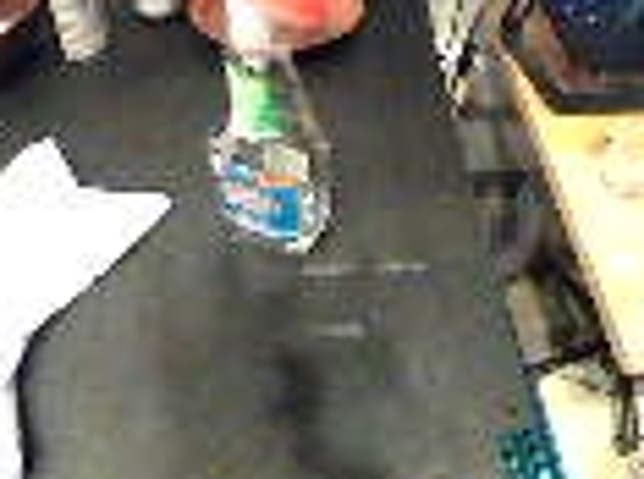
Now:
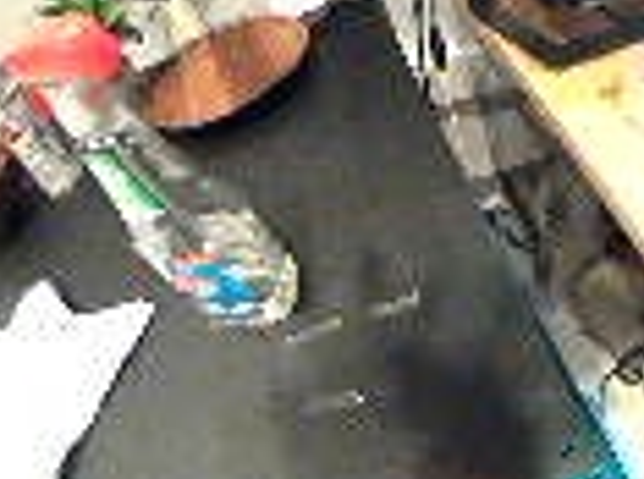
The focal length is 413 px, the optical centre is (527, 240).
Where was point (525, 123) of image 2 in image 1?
[495, 137]
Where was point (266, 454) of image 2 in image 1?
[265, 362]
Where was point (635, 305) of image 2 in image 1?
[544, 325]
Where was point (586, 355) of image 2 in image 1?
hidden
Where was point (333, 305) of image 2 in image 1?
[350, 250]
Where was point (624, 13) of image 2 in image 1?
[621, 84]
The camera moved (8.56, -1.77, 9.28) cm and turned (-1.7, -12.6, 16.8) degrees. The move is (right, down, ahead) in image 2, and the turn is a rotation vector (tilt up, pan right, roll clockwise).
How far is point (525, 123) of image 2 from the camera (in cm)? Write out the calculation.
Match in image 1: (495, 137)
Lens distortion: small
Corrected for the turn = (495, 137) rotated by (1.7, 12.6, -16.8) degrees = (554, 125)
Shift in x = 554 - 525 = 29 px
Pixels from centre = 554 - 527 = 27 px
Depth = (focal length * move right - pixels from centre * move ahead) / shift = (413 * 8.56 - 27 * 9.28) / 29 = (3535.28 - 250.56) / 29 = 3284.72 / 29 = 113.3 cm
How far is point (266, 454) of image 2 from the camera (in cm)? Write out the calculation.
Match in image 1: (265, 362)
Lens distortion: too large to triangulate
Depth: about 26.3 cm
